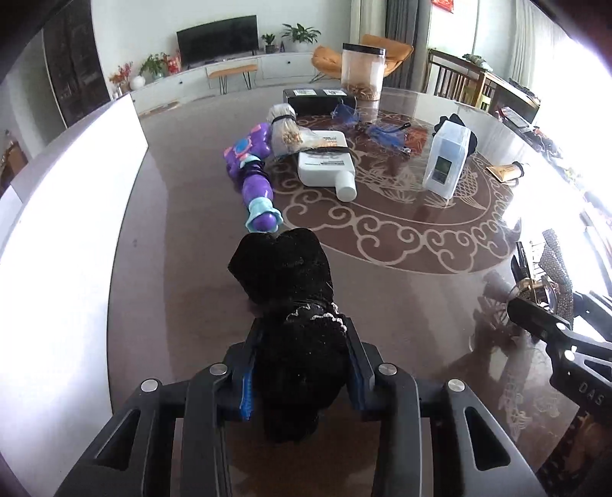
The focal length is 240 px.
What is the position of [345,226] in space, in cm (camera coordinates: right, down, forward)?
(3.5, -3.0, 17.8)

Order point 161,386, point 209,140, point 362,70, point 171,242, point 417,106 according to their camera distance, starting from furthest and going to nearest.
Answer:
1. point 417,106
2. point 362,70
3. point 209,140
4. point 171,242
5. point 161,386

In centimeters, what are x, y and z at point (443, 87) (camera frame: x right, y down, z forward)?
(141.4, -176.1, 149.4)

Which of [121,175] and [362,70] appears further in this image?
[362,70]

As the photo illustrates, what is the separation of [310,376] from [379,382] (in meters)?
0.03

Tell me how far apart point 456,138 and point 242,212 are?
208 mm

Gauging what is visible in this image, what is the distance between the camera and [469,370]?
0.370 ft

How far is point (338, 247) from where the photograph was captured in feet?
0.55

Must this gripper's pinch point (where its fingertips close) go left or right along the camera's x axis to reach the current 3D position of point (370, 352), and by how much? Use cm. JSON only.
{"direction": "right", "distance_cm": 2.9}

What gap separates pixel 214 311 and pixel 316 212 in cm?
10.7

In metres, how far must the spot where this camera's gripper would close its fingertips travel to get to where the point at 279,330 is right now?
0.04

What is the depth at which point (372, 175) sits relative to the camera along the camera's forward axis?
21.5 cm

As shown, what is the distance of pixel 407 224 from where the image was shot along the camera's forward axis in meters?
0.18

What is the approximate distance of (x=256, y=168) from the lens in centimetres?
18.0

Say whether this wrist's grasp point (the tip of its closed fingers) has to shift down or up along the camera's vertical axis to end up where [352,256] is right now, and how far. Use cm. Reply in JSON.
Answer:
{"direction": "up", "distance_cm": 4.1}

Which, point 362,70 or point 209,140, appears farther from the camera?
point 362,70

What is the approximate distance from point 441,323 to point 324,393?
3.78 inches

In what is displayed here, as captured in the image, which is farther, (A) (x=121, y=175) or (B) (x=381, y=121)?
(B) (x=381, y=121)

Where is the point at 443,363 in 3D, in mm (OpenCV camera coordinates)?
(89, 60, 118)

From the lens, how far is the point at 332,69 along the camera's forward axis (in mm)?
1401

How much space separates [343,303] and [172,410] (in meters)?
0.11

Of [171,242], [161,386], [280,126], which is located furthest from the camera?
[280,126]

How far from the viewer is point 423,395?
0.07m

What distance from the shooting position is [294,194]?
198 millimetres

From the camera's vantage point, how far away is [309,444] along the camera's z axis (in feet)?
0.32

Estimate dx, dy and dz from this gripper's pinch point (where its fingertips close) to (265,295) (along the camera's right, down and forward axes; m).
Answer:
(-0.017, -0.020, -0.016)

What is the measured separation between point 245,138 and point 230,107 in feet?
0.75
